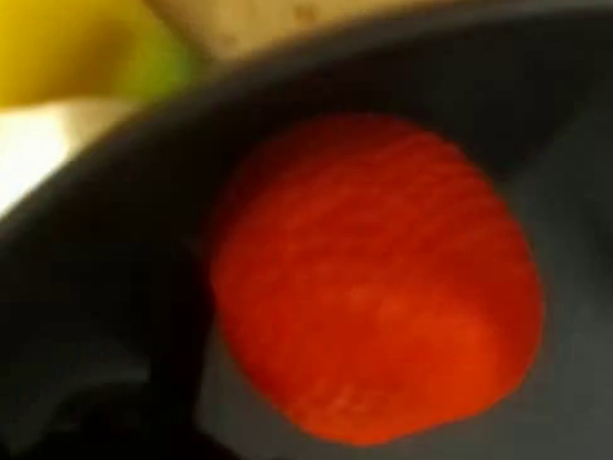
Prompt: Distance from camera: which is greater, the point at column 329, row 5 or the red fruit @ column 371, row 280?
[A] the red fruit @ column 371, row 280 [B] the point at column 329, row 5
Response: B

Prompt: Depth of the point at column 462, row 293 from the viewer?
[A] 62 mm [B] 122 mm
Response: B

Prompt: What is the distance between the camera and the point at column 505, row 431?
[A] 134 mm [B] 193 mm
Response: B

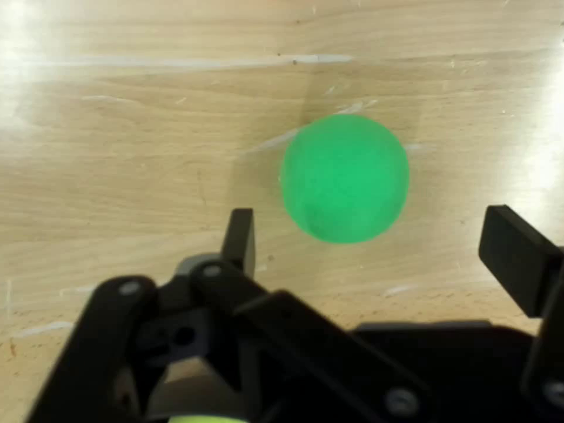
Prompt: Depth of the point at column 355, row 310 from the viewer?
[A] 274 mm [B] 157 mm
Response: A

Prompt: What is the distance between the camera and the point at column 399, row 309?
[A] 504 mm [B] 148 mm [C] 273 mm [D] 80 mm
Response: C

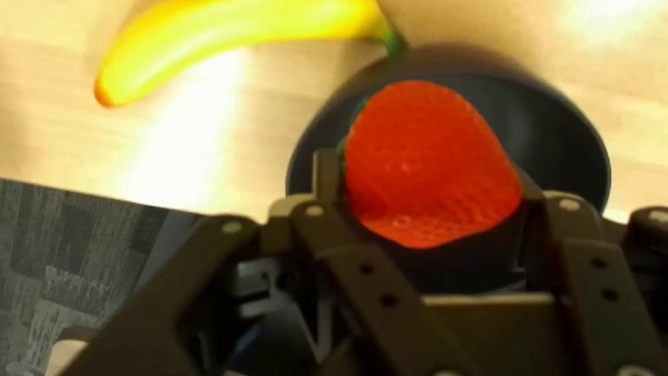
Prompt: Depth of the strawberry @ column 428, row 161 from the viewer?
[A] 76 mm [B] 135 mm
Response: B

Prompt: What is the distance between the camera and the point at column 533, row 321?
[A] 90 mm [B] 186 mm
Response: A

